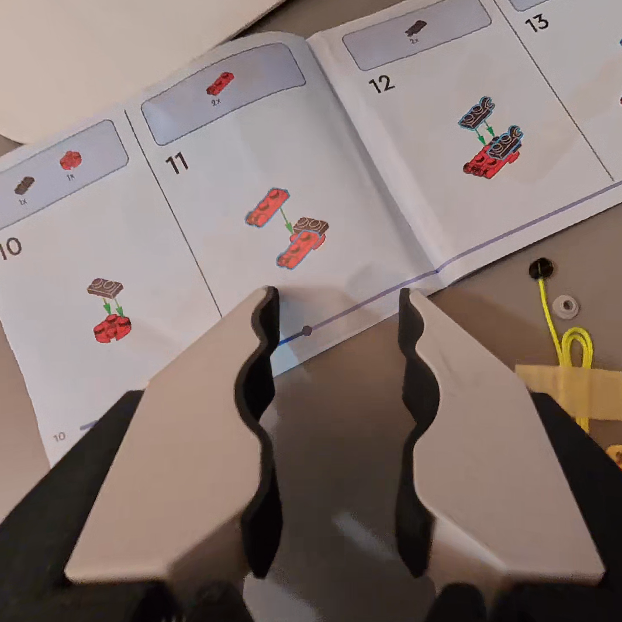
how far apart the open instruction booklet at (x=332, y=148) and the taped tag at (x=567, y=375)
about 0.106 m
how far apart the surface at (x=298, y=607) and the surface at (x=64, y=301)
about 0.119 m
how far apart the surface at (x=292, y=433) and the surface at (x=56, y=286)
about 0.089 m
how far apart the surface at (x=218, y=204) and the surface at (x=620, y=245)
about 0.135 m
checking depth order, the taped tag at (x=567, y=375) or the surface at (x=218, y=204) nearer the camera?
the taped tag at (x=567, y=375)
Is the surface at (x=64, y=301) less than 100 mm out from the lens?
no
